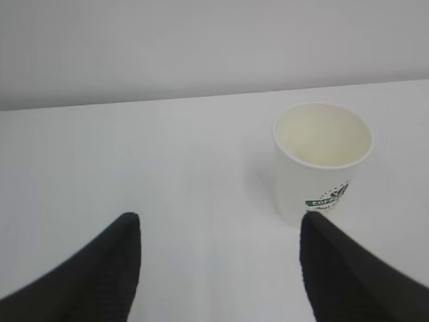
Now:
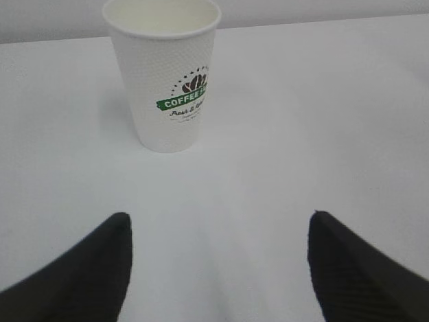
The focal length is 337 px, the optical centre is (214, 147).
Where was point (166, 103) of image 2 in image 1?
[314, 202]
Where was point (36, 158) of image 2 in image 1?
[201, 220]
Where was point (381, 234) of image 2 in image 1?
out of view
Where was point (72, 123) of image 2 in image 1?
[224, 189]
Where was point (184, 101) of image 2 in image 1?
[329, 201]
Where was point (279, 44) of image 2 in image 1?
[413, 108]
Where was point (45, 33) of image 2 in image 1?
[196, 88]
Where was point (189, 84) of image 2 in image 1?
[336, 192]
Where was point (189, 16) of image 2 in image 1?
[339, 124]
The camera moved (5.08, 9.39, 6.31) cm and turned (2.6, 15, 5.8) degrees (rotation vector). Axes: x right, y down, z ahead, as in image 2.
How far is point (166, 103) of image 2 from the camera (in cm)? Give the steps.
Match in image 1: (314, 202)
Lens distortion: small
With the camera's turn undone = (314, 202) rotated by (-2.6, -15, -5.8) degrees = (229, 209)
Disparity in y = 209 - 103 = 106 px
Pixels from centre = 209 - 147 = 62 px
Depth = (focal length * move down - pixels from centre * move ahead) / disparity = (337 * 9.39 - 62 * 6.31) / 106 = (3164.43 - 391.22) / 106 = 2773.21 / 106 = 26.2 cm
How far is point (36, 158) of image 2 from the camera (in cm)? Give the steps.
Match in image 1: (201, 220)
Lens distortion: small
With the camera's turn undone = (201, 220) rotated by (-2.6, -15, -5.8) degrees = (118, 245)
Disparity in y = 245 - 158 = 87 px
Pixels from centre = 245 - 147 = 98 px
Depth = (focal length * move down - pixels from centre * move ahead) / disparity = (337 * 9.39 - 98 * 6.31) / 87 = (3164.43 - 618.38) / 87 = 2546.05 / 87 = 29.3 cm
